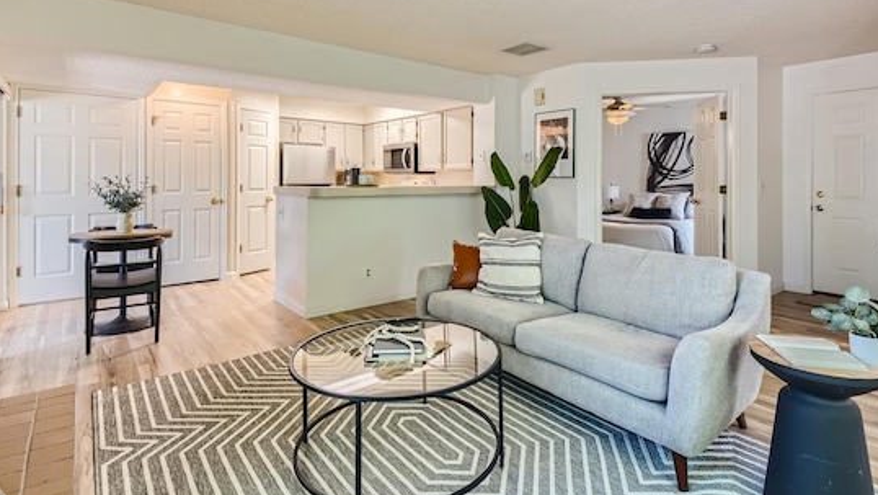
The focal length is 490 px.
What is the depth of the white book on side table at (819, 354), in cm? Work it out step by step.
Opposite edges: (757, 336), (867, 368)
Actual size ≈ 40.4 cm
Size in the image = √((867 - 757)² + (368 - 336)²) = 115 px
Depth = focal length · actual size / size in the image = 490 · 40.4 / 115 = 172.1 cm
